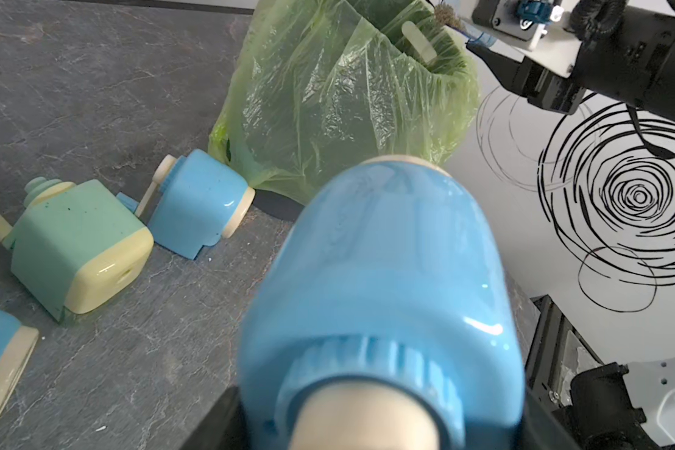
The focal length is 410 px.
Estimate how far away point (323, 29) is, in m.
0.324
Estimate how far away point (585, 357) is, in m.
0.730
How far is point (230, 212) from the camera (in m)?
0.355
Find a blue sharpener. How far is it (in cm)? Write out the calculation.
Position in the image: (379, 276)
Edge pixels: (240, 344), (518, 344)
Span in pixels = 518 − 240 = 278 px
Real span ≈ 5.1 cm
Depth = focal length × real span / span in pixels = 410 × 5.1 / 278 = 7.5 cm
